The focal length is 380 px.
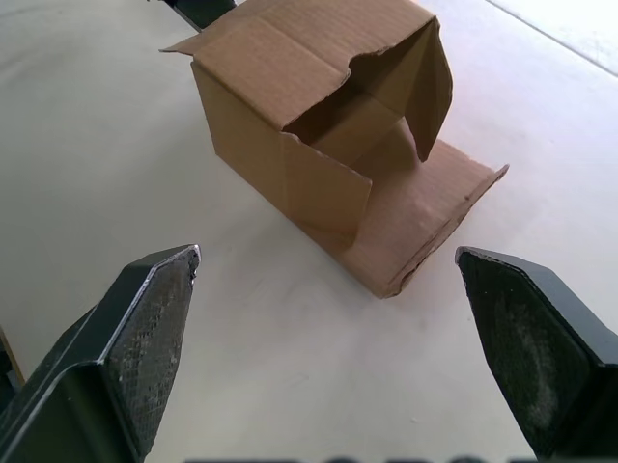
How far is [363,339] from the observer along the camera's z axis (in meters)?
0.17

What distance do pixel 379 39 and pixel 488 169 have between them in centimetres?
9.7

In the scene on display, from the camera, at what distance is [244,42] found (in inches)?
6.92

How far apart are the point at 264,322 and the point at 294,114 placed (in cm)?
9.5

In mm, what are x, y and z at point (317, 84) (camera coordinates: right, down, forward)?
(4, -62, 162)

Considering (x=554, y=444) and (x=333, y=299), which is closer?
(x=554, y=444)

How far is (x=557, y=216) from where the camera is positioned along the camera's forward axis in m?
0.20

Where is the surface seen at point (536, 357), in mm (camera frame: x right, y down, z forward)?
(42, 23, 68)

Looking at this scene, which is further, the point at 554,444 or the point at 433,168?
the point at 433,168

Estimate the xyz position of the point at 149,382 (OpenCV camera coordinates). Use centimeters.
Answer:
(-2.9, 2.8, 6.9)

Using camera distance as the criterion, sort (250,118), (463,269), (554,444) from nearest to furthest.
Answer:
(554,444) < (463,269) < (250,118)

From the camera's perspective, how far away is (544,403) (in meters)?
0.07

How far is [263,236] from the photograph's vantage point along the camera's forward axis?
0.20 m

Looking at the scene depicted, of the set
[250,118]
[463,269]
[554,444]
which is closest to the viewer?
[554,444]

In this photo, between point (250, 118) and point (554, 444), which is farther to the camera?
point (250, 118)

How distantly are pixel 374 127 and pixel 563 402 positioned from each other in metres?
0.19

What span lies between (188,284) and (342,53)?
12.7 centimetres

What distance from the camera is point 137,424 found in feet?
0.21

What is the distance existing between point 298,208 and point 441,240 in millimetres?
76

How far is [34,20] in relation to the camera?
0.917 feet

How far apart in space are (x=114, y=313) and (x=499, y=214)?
0.20m

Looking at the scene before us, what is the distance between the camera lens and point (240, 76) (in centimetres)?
16.7

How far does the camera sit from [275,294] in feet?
0.60
